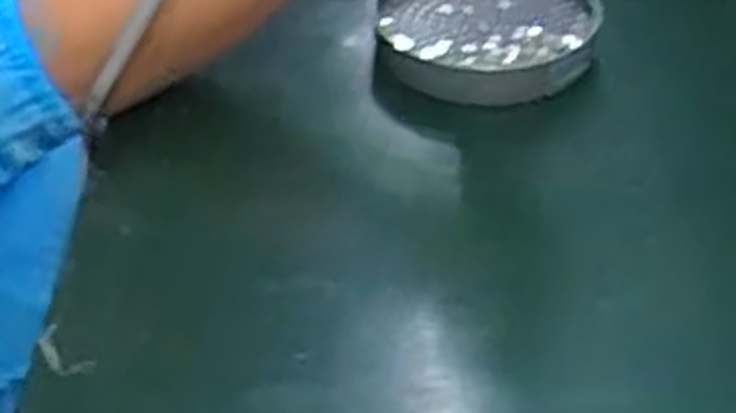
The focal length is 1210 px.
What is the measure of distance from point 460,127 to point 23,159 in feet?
0.68

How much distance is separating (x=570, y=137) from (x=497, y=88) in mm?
43

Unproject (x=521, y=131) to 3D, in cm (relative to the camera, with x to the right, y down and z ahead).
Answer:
(7.6, -3.7, 59.6)

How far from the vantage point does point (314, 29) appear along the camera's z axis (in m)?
0.66

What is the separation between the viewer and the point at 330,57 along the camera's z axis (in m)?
0.63

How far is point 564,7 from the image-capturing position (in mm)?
637

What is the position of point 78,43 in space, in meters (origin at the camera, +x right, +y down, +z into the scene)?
(-0.132, -0.074, 0.554)

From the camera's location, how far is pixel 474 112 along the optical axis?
59.4 cm

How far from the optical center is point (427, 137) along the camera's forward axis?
58.1 cm

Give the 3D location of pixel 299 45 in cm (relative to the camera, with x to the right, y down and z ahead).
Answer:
(-3.7, -8.7, 65.5)

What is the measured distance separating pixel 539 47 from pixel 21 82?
25.5 cm

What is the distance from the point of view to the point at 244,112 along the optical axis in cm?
61.7

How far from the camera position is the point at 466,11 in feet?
2.13

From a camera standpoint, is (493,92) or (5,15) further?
(493,92)

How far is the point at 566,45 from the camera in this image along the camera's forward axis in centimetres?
61.2

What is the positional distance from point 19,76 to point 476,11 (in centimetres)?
24.4

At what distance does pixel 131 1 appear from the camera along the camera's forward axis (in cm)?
53.5

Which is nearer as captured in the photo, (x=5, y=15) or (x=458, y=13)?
(x=5, y=15)

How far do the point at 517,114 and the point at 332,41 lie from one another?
113mm

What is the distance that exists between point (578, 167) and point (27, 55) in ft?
0.85
